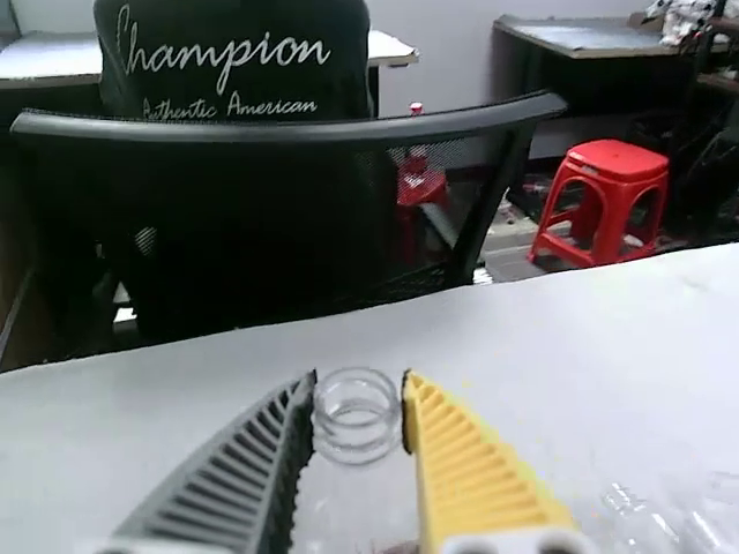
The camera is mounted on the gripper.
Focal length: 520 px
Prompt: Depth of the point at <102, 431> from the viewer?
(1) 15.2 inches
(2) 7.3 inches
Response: 1

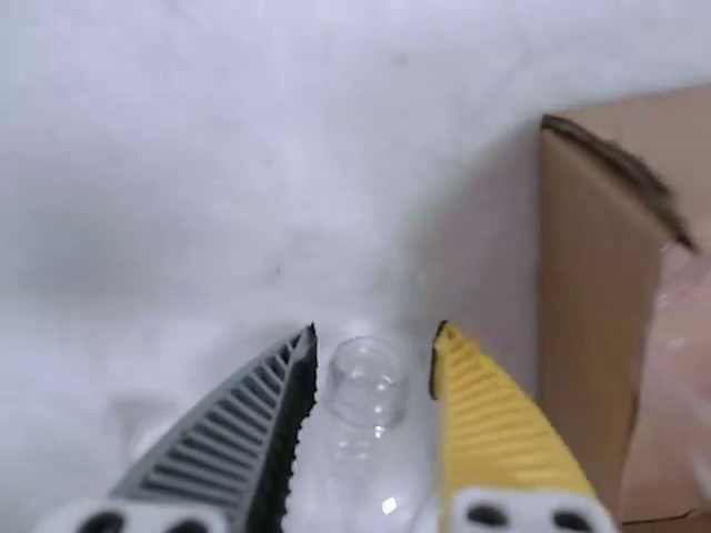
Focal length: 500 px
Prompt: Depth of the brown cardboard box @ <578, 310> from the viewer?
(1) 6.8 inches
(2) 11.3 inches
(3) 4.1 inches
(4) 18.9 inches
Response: 3

